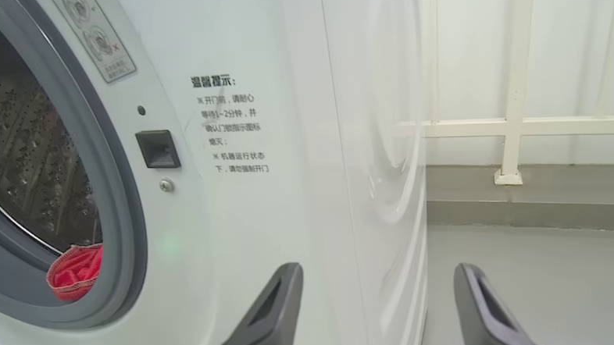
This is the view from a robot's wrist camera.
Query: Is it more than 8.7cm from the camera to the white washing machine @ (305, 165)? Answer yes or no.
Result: Yes.
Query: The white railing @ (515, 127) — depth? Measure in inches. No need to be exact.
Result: 34in.
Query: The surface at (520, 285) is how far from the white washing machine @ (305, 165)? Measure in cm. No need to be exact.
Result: 69cm.
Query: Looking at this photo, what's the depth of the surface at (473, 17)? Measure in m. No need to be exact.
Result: 0.87m.
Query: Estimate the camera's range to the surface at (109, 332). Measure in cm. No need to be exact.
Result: 33cm.
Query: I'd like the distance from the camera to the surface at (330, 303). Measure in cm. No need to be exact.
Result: 21cm.
